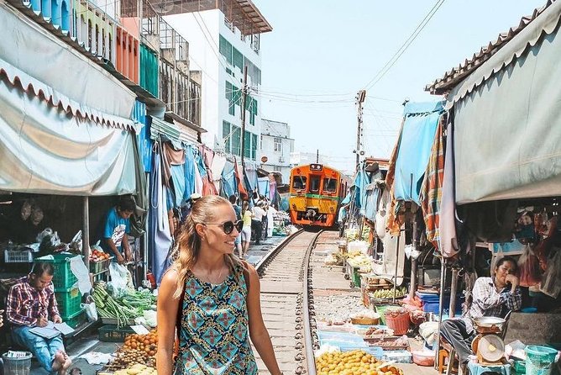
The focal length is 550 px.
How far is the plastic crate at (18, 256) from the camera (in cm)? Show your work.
Edges: (4, 256), (32, 256)
Real span ≈ 36.2 cm
Apparent span = 32 − 4 = 28 px
Depth = focal length × real span / apparent span = 550 × 36.2 / 28 = 711.1 cm
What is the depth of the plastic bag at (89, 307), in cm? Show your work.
Edges: (84, 296), (95, 322)
Real span ≈ 37.4 cm
Apparent span = √((95 − 84)² + (322 − 296)²) = 28 px
Depth = focal length × real span / apparent span = 550 × 37.4 / 28 = 734.6 cm
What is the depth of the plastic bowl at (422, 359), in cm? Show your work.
Edges: (412, 358), (435, 358)
Real span ≈ 30.5 cm
Apparent span = 435 − 412 = 23 px
Depth = focal length × real span / apparent span = 550 × 30.5 / 23 = 729.3 cm
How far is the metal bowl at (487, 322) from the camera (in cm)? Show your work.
Edges: (473, 321), (505, 321)
Real span ≈ 33.4 cm
Apparent span = 505 − 473 = 32 px
Depth = focal length × real span / apparent span = 550 × 33.4 / 32 = 574.1 cm
